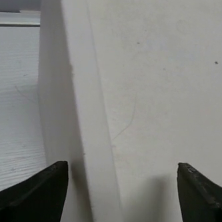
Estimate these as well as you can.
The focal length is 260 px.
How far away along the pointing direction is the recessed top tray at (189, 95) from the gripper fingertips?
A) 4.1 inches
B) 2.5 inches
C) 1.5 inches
B
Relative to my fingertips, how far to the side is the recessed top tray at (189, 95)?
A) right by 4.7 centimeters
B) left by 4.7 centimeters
A
